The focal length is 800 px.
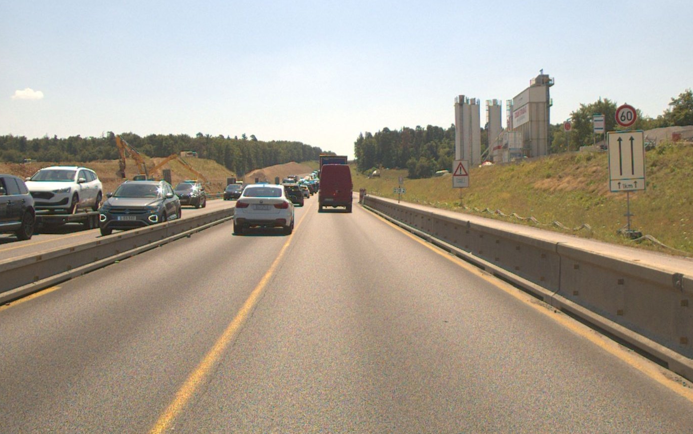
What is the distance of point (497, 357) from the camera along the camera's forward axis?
286 inches

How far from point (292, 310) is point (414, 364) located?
3122 mm

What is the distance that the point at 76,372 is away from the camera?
6.64 m

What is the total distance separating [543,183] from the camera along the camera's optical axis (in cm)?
5382

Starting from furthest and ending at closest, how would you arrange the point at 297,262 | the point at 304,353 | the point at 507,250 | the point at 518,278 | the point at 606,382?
1. the point at 297,262
2. the point at 507,250
3. the point at 518,278
4. the point at 304,353
5. the point at 606,382

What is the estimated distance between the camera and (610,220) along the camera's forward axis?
33.0 m

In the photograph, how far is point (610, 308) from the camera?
28.5ft

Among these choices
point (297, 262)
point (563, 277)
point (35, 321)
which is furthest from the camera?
point (297, 262)

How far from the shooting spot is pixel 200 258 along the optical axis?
54.8 ft

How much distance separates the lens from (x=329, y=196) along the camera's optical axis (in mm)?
45685

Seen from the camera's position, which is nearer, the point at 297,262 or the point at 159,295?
the point at 159,295

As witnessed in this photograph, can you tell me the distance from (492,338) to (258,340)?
2.37 m

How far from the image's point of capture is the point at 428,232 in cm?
2346

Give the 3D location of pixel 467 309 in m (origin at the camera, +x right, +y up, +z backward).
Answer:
(1.53, -1.11, -10.16)

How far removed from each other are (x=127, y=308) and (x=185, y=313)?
768mm

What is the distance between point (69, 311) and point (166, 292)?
199cm

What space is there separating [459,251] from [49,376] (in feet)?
40.8

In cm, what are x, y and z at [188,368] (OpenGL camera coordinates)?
(-133, -121, -686)

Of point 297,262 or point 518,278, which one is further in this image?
point 297,262

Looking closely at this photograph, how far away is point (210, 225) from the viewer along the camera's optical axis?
2848 cm

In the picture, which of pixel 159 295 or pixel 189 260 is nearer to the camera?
pixel 159 295

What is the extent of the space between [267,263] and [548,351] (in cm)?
899

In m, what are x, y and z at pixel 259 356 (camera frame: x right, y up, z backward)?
(-0.79, -1.19, -7.33)
